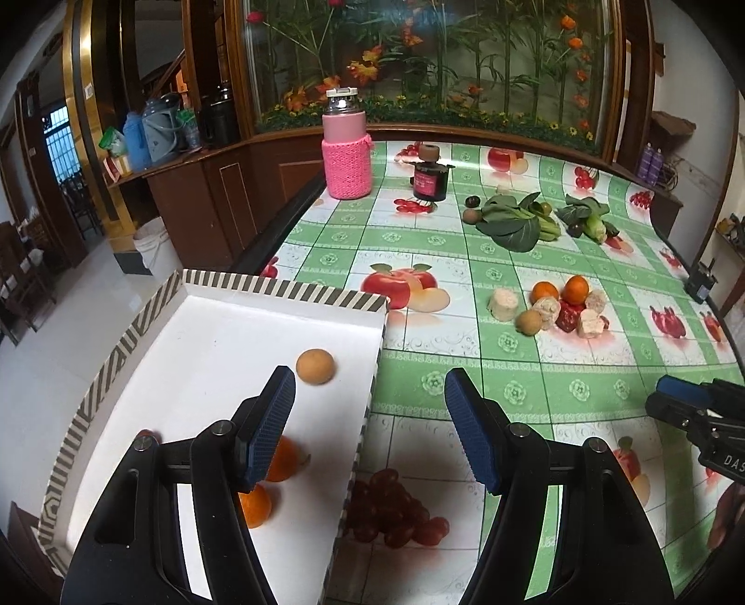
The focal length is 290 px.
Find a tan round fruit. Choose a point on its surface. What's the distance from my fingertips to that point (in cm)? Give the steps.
Where the fingertips would meet: pixel (368, 378), depth ≈ 13.1 cm
Tan round fruit: pixel (316, 368), depth ≈ 19.6 cm
Forward = object depth - fingertip depth = 19.6 - 13.1 = 6.5 cm
Right of the fingertips ≈ -3.7 cm
Down from the fingertips ≈ 1.1 cm
Total distance = sqrt(forward^2 + right^2 + down^2) = sqrt(6.5^2 + (-3.7)^2 + 1.1^2) = 7.6 cm
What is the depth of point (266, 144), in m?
1.128
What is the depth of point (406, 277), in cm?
30.9
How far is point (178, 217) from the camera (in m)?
1.246
